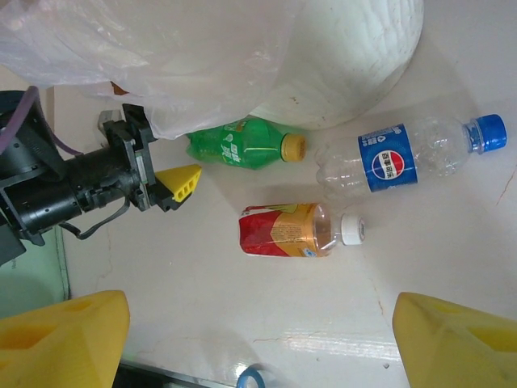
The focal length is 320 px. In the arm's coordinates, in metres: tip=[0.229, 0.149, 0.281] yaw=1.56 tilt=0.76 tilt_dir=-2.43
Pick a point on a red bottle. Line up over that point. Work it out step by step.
Red bottle: at (287, 230)
Where the gripper would land: (399, 244)
Offset right in the image ≈ -0.098 m
Offset up in the image ≈ 0.014 m
Image right, in the arm's axes = (cos(yaw), sin(yaw)) = (cos(1.56), sin(1.56)) = (0.011, 1.000)
Image up, in the arm's axes = (-sin(yaw), cos(yaw)) = (-1.000, 0.011)
Move = offset right · image right + offset up · image up = -0.098 · (0.011, 1.000) + 0.014 · (-1.000, 0.011) = (-0.015, -0.098) m
Goal = tip + move = (0.229, 0.149) + (-0.015, -0.098) = (0.214, 0.051) m
Length of the move = √((-0.015)² + (-0.098)²) = 0.099 m
Lined up to begin with (within 0.02 m)? 0.099 ≥ 0.02, so no
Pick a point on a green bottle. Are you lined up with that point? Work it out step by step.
Green bottle: at (238, 144)
Where the gripper would land: (399, 244)
Offset right in the image ≈ -0.158 m
Offset up in the image ≈ 0.110 m
Image right, in the arm's axes = (cos(yaw), sin(yaw)) = (cos(1.56), sin(1.56)) = (0.011, 1.000)
Image up, in the arm's axes = (-sin(yaw), cos(yaw)) = (-1.000, 0.011)
Move = offset right · image right + offset up · image up = -0.158 · (0.011, 1.000) + 0.110 · (-1.000, 0.011) = (-0.112, -0.157) m
Goal = tip + move = (0.229, 0.149) + (-0.112, -0.157) = (0.117, -0.008) m
Length of the move = √((-0.112)² + (-0.157)²) = 0.193 m
Lined up (within 0.02 m)? 0.193 ≥ 0.02, so no
